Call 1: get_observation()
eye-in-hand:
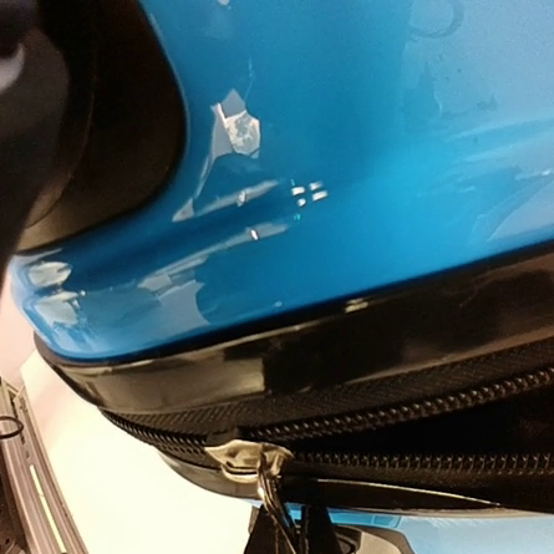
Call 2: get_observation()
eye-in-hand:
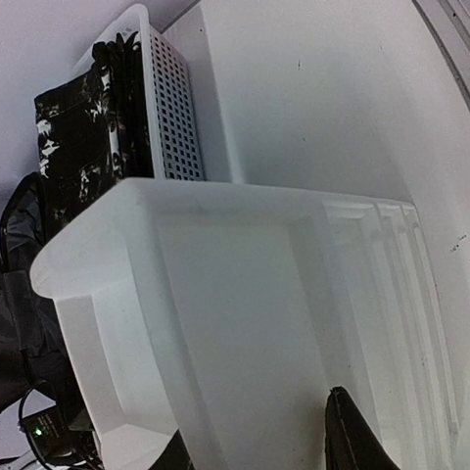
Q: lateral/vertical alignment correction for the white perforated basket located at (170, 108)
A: left 112 millimeters, up 62 millimeters
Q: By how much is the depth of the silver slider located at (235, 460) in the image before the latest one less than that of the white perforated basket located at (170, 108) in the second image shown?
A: 258 millimeters
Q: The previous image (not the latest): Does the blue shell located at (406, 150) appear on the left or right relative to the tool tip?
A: right
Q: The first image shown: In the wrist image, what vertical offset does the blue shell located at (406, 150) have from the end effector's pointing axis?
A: up 82 millimeters
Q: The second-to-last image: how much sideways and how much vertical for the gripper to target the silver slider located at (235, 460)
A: left 12 millimeters, up 21 millimeters
